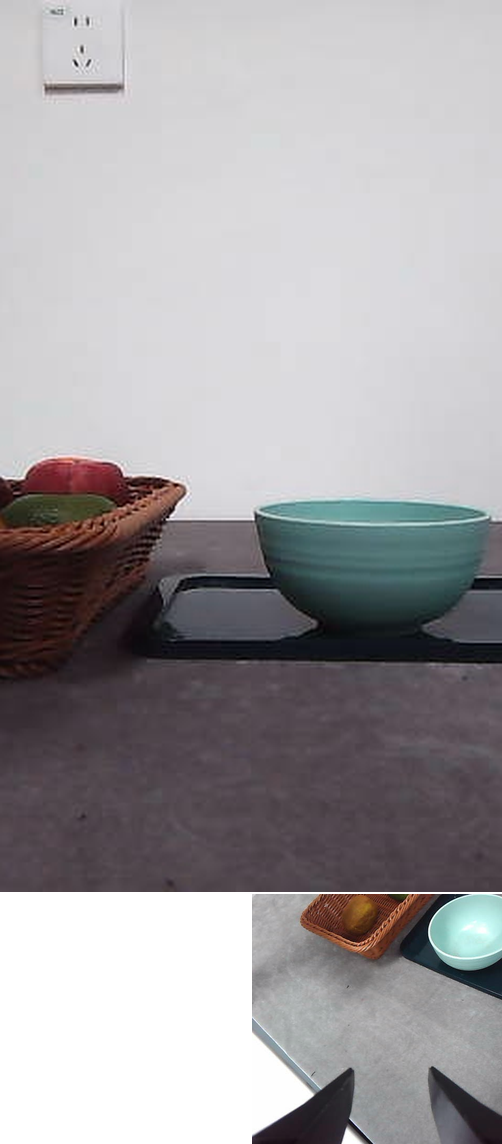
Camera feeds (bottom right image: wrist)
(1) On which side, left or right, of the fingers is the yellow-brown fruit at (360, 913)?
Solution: left
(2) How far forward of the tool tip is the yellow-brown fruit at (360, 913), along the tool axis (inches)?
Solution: 13.9
